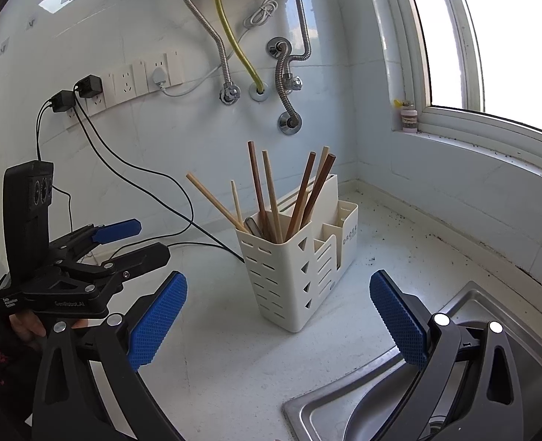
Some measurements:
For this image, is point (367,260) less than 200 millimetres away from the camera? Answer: no
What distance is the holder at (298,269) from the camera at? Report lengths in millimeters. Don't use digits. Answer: two hundred sixty millimetres
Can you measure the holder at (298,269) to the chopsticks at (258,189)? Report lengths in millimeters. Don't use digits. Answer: one hundred fifteen millimetres
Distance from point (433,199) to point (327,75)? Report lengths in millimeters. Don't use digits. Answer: four hundred twenty-nine millimetres
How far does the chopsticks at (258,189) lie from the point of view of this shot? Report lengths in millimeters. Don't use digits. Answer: two hundred ninety-six millimetres
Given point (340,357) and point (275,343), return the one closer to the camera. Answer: point (340,357)
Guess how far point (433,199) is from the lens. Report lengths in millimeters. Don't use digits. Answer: four hundred twenty-four millimetres
